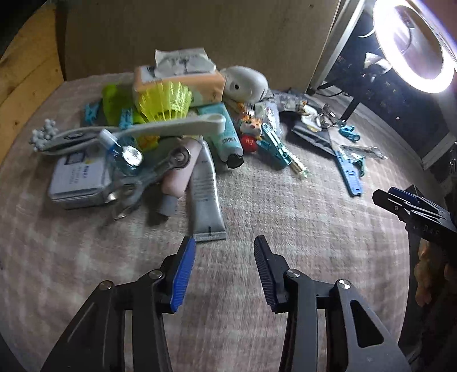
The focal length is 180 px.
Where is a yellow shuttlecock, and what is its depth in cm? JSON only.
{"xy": [164, 100], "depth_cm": 15.1}
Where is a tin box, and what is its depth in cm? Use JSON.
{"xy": [77, 180], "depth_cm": 11.5}
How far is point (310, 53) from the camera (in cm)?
21.3
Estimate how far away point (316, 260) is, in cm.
15.1
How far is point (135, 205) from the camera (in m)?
0.14
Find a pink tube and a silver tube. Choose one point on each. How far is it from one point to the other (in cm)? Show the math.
Pink tube: pixel (180, 172), depth ≈ 13.8 cm
Silver tube: pixel (206, 195), depth ≈ 15.4 cm
Difference in the image plane ≈ 2.7 cm
Depth difference = 15.4 − 13.8 = 1.6 cm
Total distance = √(difference in the image plane² + depth difference²) = √(2.7² + 1.6²) = 3.1 cm
